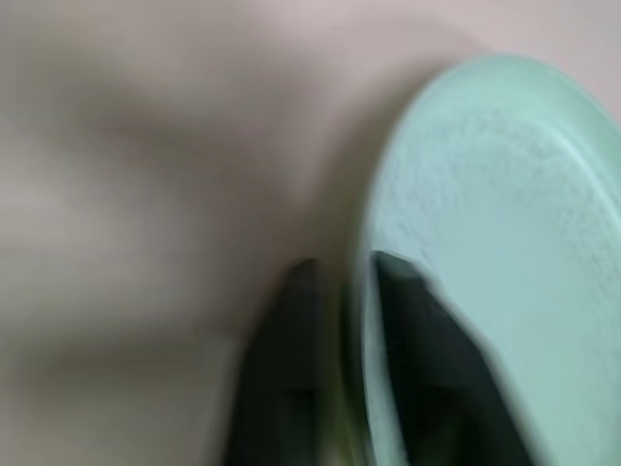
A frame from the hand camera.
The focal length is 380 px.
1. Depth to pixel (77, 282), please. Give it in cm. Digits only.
8.0
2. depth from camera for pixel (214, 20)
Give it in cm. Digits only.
10.5
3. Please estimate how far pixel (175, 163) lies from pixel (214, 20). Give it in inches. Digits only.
1.7
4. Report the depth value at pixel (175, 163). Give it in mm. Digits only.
94
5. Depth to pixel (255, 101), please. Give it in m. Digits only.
0.107
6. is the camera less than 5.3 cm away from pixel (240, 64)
No.
